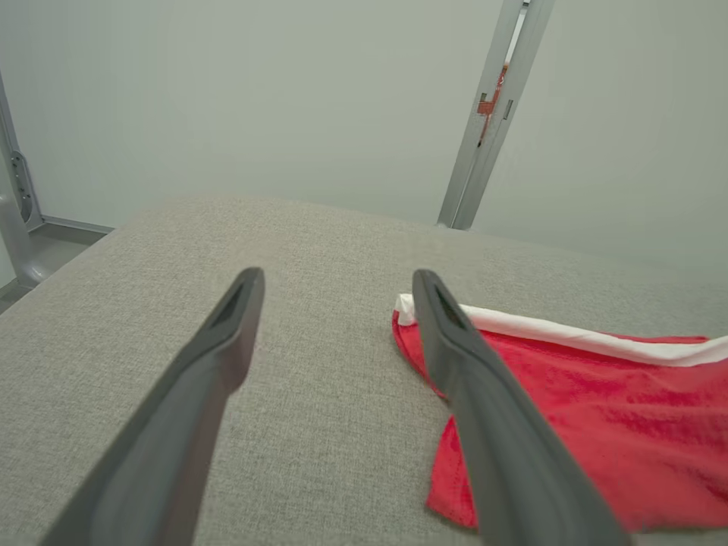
Relative to the camera, pixel column 682, row 334 sits at a depth of 35.7 cm.
The straight-line distance between pixel column 482, row 305 and pixel column 72, row 171 is 94.8 cm.
The camera sees pixel column 72, row 171 at a depth of 79.0 cm.
